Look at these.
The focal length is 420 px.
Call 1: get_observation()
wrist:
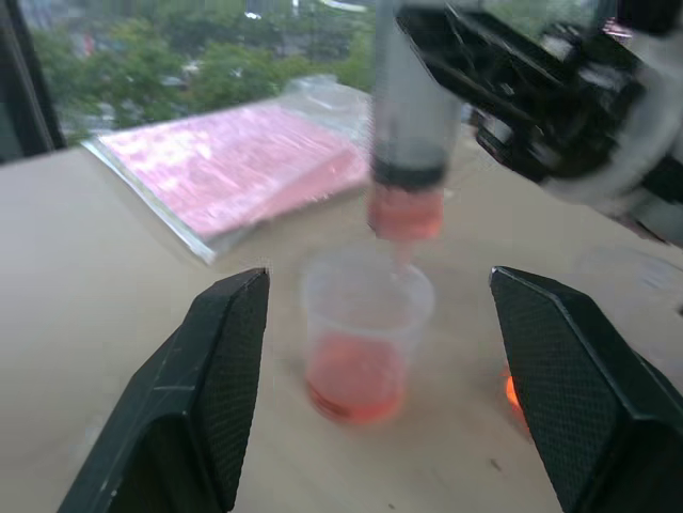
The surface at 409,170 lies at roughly 0.18 m from the camera.
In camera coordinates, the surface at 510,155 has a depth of 0.17 m.
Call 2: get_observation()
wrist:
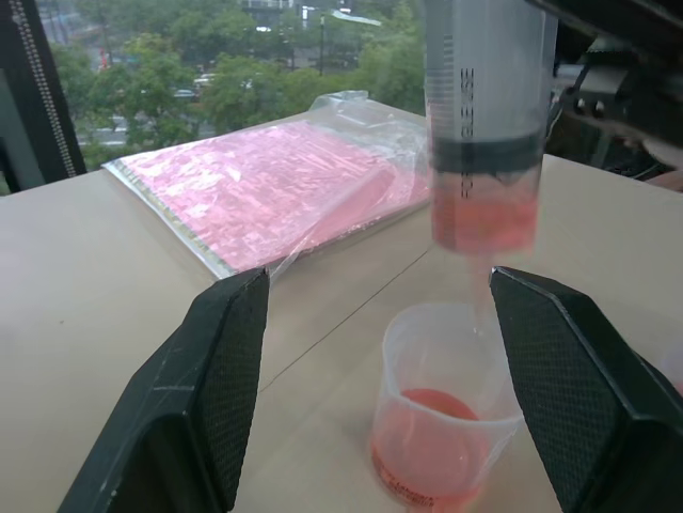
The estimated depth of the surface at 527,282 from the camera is 0.09 m.
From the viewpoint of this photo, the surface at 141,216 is 0.43 m away.
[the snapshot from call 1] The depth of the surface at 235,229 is 0.39 m.
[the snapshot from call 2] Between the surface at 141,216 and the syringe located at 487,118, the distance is 0.39 m.
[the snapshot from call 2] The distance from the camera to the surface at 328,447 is 0.24 m.
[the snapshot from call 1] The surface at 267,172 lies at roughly 0.47 m from the camera.
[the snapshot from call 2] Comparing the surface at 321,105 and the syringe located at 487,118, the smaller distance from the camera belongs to the syringe located at 487,118.
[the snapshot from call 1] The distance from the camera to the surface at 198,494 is 0.06 m.
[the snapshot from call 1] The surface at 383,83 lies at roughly 0.16 m from the camera.
